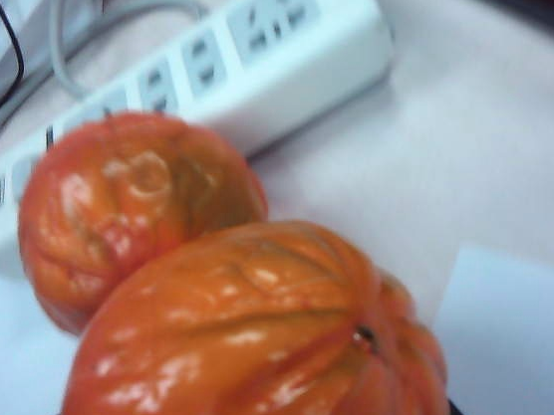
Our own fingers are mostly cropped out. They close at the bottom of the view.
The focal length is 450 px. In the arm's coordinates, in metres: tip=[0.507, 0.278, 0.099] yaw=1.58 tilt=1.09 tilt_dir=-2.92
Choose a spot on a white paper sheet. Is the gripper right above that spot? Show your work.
White paper sheet: pixel (526, 330)
Going straight down, the gripper lands at: (263, 395)
Error right in the picture: about 0.055 m
Error up in the picture: about 0.023 m
Picture right, in the arm's axes = (cos(yaw), sin(yaw)) = (cos(1.58), sin(1.58)) = (-0.009, 1.000)
Picture up, in the arm's axes = (-sin(yaw), cos(yaw)) = (-1.000, -0.009)
Move = error right * picture right + error up * picture up = 0.055 * (-0.009, 1.000) + 0.023 * (-1.000, -0.009) = (-0.023, 0.055) m
Goal = tip + move = (0.507, 0.278) + (-0.023, 0.055) = (0.484, 0.333) m
Length of the move = sqrt((-0.023)^2 + 0.055^2) = 0.060 m
Lined up (within 0.02 m)? 0.060 >= 0.02, so no
